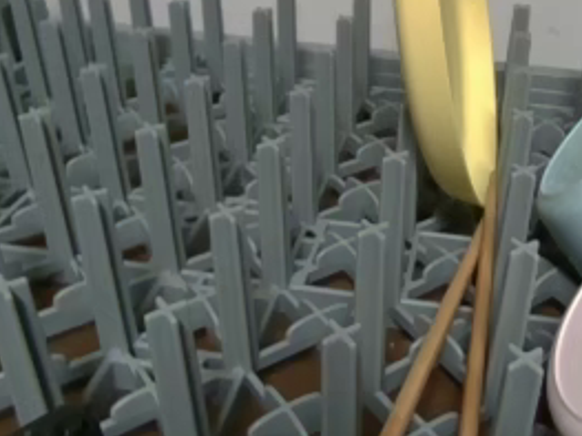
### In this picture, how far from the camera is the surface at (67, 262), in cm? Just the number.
36.9

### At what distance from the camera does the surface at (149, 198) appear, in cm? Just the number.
33.9

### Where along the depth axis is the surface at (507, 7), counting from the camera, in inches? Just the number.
21.7

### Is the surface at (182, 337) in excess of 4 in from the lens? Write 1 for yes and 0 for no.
1

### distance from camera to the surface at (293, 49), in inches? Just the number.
20.2

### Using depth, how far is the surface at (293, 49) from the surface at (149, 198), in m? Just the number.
0.215

